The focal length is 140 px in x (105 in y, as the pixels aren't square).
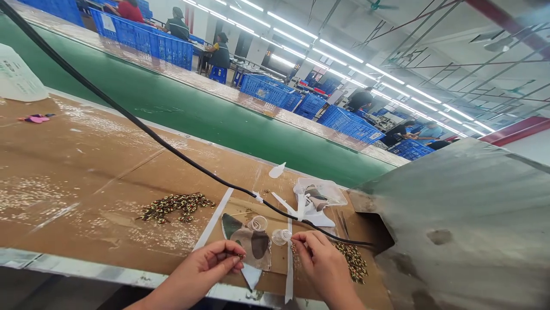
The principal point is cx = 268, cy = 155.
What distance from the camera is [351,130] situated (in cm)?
145.0

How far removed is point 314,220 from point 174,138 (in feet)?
1.819

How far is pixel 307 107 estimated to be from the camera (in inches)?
116.00

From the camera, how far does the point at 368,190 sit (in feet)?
1.647

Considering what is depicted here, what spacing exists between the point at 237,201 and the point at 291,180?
0.226m

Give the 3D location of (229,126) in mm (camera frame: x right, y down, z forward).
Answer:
(-185, -183, 656)

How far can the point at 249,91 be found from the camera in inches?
48.95

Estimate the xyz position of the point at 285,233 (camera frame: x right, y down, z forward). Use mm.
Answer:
(41, 238, 312)

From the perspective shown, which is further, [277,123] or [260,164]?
[277,123]

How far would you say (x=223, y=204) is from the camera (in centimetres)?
33.6

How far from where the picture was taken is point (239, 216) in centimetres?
32.9

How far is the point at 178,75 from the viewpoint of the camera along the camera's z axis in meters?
0.982

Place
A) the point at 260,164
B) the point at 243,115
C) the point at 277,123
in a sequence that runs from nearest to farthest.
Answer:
the point at 260,164
the point at 243,115
the point at 277,123

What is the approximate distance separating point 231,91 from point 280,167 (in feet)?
3.681

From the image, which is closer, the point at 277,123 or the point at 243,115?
the point at 243,115

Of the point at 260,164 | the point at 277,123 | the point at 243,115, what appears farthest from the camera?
the point at 277,123

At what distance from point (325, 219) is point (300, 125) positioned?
0.892 m

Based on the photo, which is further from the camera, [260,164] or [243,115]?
[243,115]

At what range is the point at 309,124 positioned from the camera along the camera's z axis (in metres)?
1.187

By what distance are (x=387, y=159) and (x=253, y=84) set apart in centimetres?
152.5

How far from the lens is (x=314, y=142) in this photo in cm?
93.0

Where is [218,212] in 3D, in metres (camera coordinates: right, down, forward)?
(-0.113, 0.177, 0.317)

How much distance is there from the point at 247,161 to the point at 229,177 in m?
0.117
